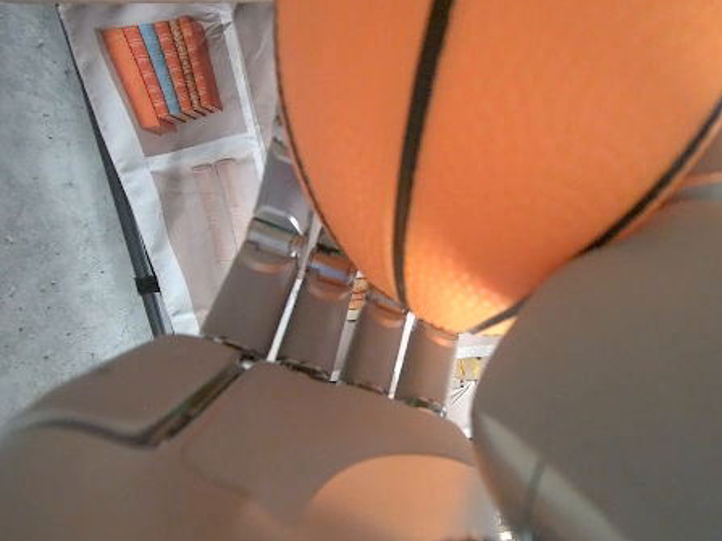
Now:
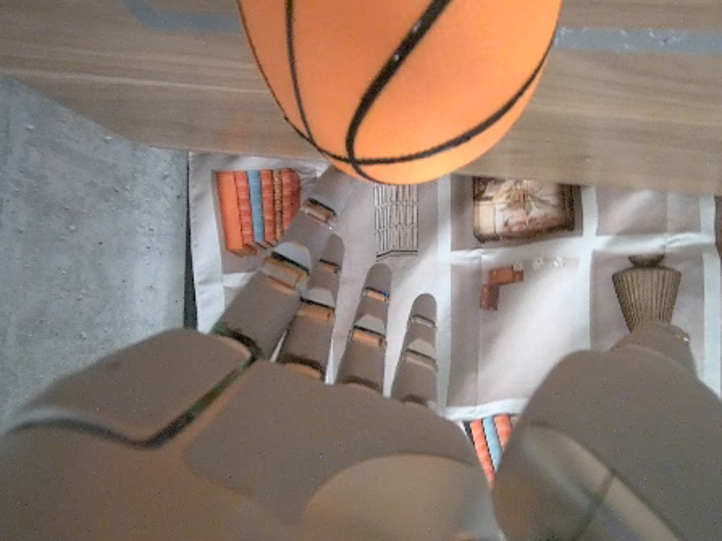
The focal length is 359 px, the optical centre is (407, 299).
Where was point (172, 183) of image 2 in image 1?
[52, 54]
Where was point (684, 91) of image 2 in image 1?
out of view
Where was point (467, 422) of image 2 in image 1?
hidden
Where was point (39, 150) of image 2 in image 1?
out of view
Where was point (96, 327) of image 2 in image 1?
[21, 229]
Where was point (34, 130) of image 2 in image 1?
out of view
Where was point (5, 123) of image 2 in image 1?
out of view
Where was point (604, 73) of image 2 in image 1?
out of view
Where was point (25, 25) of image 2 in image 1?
out of view
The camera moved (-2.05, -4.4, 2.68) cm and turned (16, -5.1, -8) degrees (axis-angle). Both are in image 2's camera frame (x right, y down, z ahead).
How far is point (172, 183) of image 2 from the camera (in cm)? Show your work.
In image 1: (52, 54)
Lens distortion: small, but non-square pixels can throw off triangulation
Estimated depth ~ 58.1 cm
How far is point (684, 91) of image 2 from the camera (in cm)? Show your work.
In image 1: out of view, so can't triangulate
Estimated depth ~ 26.0 cm
